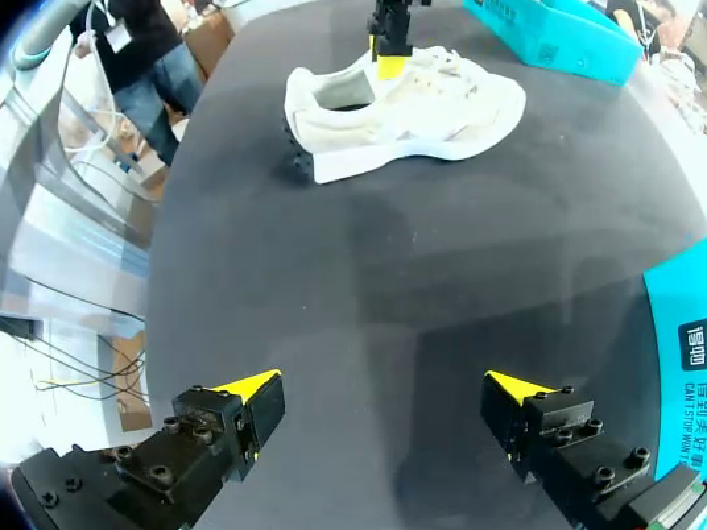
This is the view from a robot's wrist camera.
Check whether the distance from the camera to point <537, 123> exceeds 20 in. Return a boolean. False
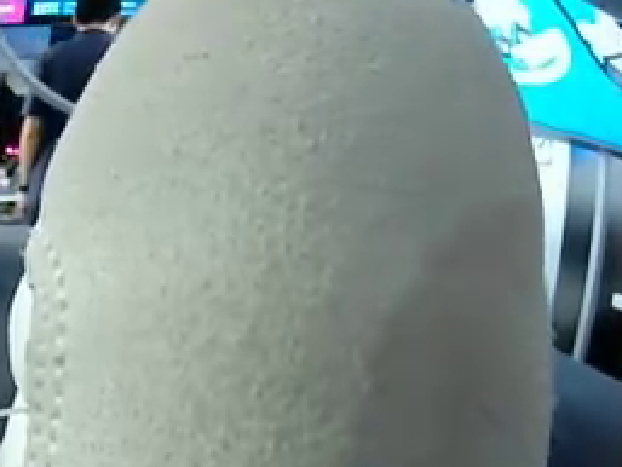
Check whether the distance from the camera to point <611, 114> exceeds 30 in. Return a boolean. True
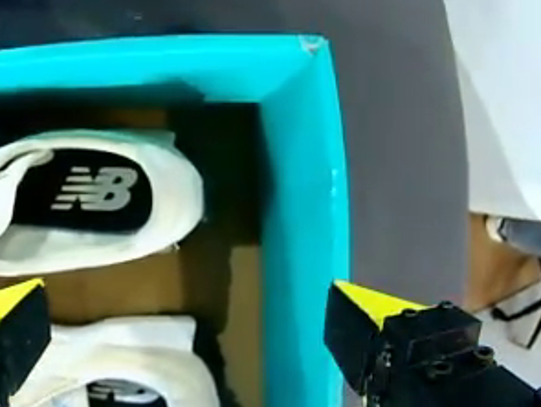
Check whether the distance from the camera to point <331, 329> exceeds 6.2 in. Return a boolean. False
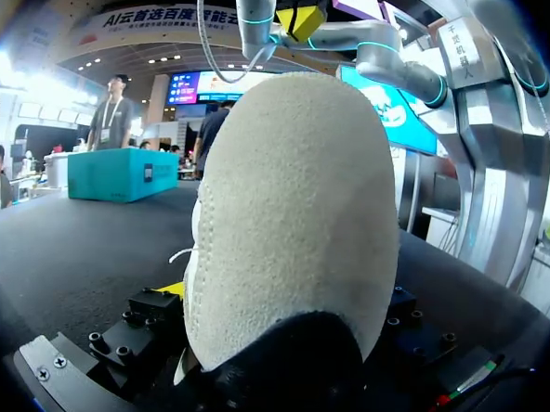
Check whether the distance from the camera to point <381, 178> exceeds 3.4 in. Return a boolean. False
